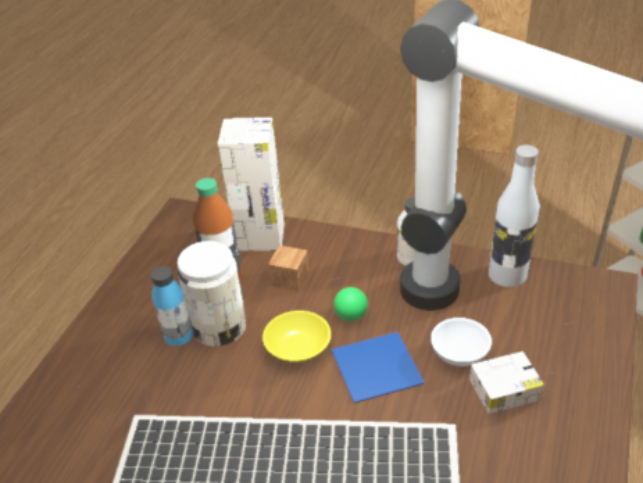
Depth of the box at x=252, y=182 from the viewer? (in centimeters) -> 118.5cm
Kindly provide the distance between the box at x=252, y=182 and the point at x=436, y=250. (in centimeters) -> 31.9cm
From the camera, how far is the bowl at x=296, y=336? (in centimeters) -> 110.8cm
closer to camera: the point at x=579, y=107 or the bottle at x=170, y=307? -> the point at x=579, y=107
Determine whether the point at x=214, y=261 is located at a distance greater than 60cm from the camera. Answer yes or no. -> yes
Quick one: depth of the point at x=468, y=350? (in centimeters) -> 106.7cm
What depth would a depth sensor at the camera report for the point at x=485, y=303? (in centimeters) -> 114.6cm
